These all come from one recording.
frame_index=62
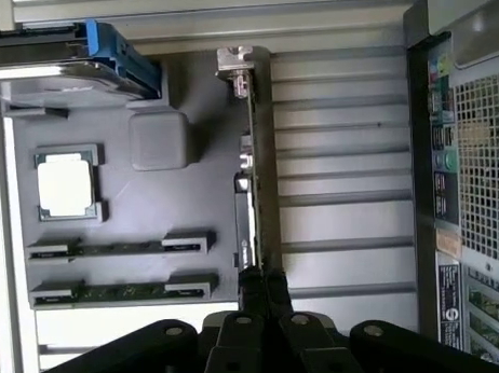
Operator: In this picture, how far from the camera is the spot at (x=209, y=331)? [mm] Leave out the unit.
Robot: 117
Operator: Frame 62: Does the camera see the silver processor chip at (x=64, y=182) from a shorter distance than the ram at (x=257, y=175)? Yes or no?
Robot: no
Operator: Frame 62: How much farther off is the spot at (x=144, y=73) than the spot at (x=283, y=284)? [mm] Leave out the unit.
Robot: 117
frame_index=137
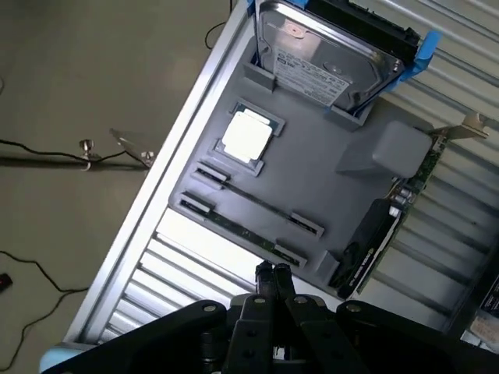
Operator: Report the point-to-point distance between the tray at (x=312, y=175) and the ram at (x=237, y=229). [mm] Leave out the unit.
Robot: 95
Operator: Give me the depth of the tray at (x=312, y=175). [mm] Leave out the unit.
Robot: 321
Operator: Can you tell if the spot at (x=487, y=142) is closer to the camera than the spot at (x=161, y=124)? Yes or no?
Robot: yes
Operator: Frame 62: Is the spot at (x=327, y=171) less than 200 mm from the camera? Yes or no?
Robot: no
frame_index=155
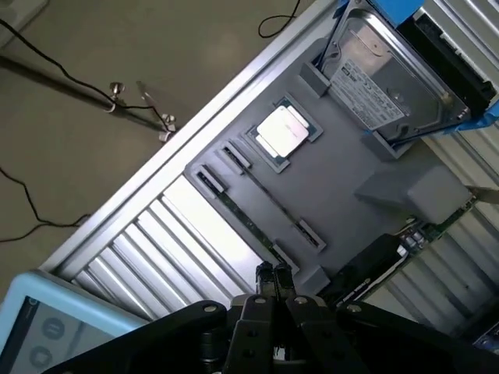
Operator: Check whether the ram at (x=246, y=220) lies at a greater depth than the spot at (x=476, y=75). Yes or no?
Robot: yes
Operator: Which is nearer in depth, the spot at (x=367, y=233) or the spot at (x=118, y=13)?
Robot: spot at (x=367, y=233)
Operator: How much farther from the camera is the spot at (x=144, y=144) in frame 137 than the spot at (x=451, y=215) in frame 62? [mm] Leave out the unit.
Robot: 888
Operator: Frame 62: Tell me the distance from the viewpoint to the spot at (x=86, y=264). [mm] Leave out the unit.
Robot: 349
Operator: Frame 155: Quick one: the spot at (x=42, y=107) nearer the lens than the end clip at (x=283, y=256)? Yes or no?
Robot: no
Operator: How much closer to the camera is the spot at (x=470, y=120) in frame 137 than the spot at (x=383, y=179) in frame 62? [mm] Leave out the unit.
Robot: 154
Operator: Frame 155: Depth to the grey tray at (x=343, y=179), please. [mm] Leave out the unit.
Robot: 319
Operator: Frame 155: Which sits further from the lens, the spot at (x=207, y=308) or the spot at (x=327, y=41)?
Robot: spot at (x=327, y=41)
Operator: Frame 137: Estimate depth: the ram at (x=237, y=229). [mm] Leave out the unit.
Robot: 313
